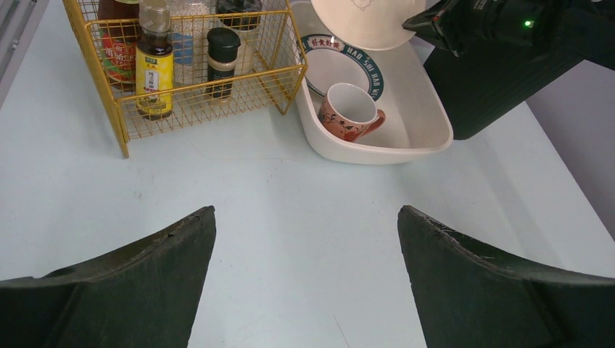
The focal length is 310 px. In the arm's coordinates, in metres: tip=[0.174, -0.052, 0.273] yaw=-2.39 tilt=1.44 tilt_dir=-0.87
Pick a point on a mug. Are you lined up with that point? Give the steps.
Mug: at (351, 126)
Spot straight below the gripper: (237, 307)
Error right in the picture ~ 0.122 m
Error up in the picture ~ 0.230 m
Picture right, in the arm's axes = (cos(yaw), sin(yaw)) = (cos(-2.39), sin(-2.39)) = (-0.731, -0.683)
Picture up, in the arm's axes = (-sin(yaw), cos(yaw)) = (0.683, -0.731)
Move = error right * picture right + error up * picture up = 0.122 * (-0.731, -0.683) + 0.230 * (0.683, -0.731) = (0.068, -0.251) m
New position = tip + move = (0.174, -0.052) + (0.068, -0.251) = (0.242, -0.303) m
Length of the move = sqrt(0.068**2 + (-0.251)**2) = 0.260 m
Lined up (within 0.02 m)? 0.260 >= 0.02, so no
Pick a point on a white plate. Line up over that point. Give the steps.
White plate: at (364, 21)
Spot straight below the gripper: (237, 307)
Error right in the picture ~ 0.132 m
Error up in the picture ~ 0.401 m
Picture right, in the arm's axes = (cos(yaw), sin(yaw)) = (cos(-2.39), sin(-2.39)) = (-0.731, -0.683)
Picture up, in the arm's axes = (-sin(yaw), cos(yaw)) = (0.683, -0.731)
Move = error right * picture right + error up * picture up = 0.132 * (-0.731, -0.683) + 0.401 * (0.683, -0.731) = (0.177, -0.383) m
New position = tip + move = (0.174, -0.052) + (0.177, -0.383) = (0.351, -0.435) m
Length of the move = sqrt(0.177**2 + (-0.383)**2) = 0.422 m
Lined up before moving (within 0.02 m)? 0.422 >= 0.02, so no
